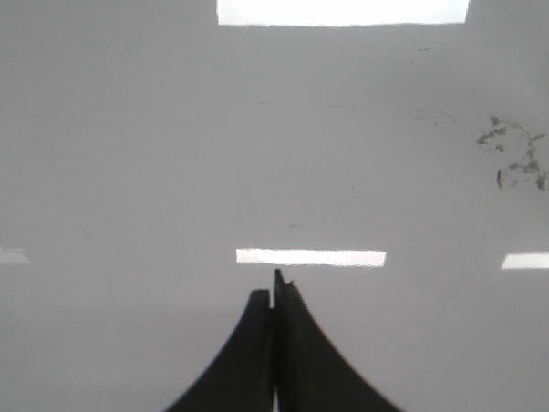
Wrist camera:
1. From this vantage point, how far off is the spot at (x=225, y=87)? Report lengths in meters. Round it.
0.36
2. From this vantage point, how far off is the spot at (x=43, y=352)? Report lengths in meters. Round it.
0.32
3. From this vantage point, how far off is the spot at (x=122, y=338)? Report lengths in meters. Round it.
0.32
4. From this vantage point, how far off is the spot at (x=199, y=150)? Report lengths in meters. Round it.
0.35
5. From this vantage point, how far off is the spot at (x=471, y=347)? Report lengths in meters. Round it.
0.32
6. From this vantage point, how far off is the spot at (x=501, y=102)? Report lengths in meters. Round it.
0.36
